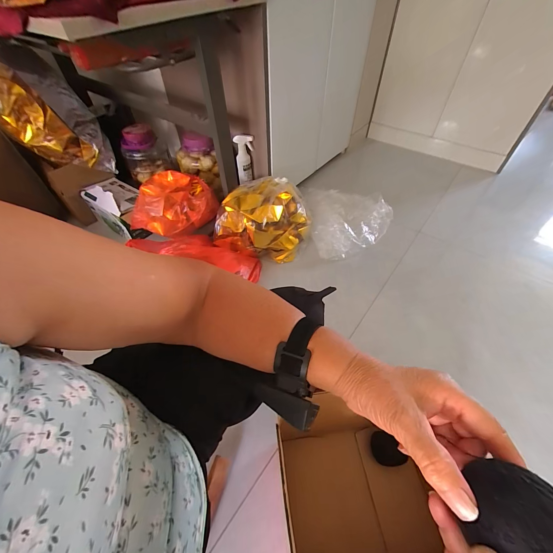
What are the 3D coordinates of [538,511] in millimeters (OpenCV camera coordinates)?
(152, 136, 155)

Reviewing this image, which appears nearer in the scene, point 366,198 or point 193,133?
point 193,133

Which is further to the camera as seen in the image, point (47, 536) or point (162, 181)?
point (162, 181)

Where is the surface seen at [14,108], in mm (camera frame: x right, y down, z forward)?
(-822, -529, 843)

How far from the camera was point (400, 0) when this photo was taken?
1.358 metres

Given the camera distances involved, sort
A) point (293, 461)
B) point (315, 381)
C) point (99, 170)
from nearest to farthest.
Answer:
point (315, 381) < point (293, 461) < point (99, 170)

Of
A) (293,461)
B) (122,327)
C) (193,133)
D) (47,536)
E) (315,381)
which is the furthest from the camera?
(193,133)

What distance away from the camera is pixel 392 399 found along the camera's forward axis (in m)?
0.211

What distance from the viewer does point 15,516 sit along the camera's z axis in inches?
5.49

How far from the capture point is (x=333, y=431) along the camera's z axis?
0.668 m

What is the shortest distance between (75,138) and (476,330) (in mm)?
1611

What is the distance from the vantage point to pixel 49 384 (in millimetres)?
189

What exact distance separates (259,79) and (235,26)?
18.0 cm

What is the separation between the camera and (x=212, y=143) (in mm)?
1009

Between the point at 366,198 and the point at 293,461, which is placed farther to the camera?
the point at 366,198

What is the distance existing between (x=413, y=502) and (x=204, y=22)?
118.5cm

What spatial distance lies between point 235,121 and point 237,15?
373 millimetres

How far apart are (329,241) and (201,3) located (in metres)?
0.757

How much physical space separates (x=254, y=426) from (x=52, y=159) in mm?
1194

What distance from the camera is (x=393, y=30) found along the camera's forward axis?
1452mm

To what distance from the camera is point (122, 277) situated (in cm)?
22.9

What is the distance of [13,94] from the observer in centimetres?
81.7

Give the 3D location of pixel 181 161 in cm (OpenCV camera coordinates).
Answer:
(-36.8, -44.9, 104.3)
